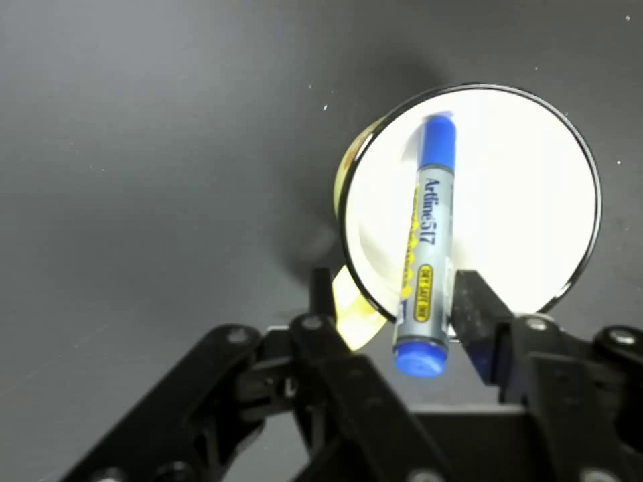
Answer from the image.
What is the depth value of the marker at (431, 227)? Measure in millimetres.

About 168 mm from the camera.

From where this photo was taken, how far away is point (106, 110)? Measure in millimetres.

Roughly 244 mm.

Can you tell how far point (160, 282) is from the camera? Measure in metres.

0.265 m or so.

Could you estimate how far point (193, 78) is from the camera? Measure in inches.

It's 9.6 in away.

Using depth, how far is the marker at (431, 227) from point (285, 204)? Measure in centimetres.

Just about 10.9 cm.

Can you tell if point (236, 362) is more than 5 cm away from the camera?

Yes.

